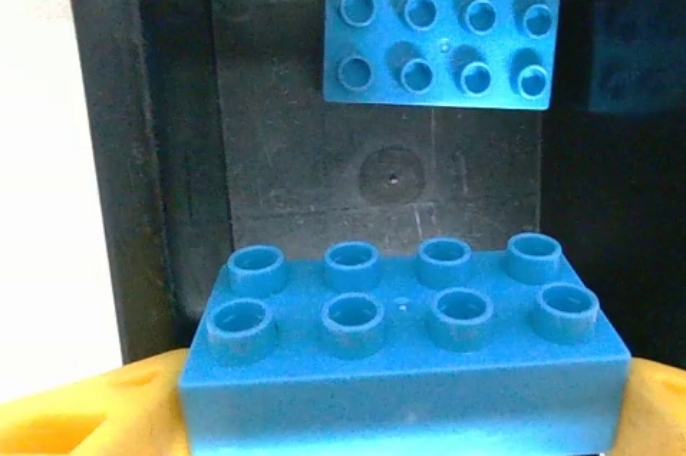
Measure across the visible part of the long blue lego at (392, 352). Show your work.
Real size ~ 6.3 cm
Opposite edges: (185, 369), (617, 335)
Size in the image = sqrt((617 - 185)**2 + (369 - 335)**2) = 433 px
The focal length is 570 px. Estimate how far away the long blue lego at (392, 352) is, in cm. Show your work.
Distance from the camera = focal length * real size / size in the image = 570 * 6.3 / 433 = 8.3 cm
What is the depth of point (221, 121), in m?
0.16
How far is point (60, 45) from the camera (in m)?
0.15
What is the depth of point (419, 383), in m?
0.08
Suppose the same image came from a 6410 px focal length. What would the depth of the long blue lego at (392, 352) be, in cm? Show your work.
Distance from the camera = focal length * real size / size in the image = 6410 * 6.3 / 433 = 93.3 cm
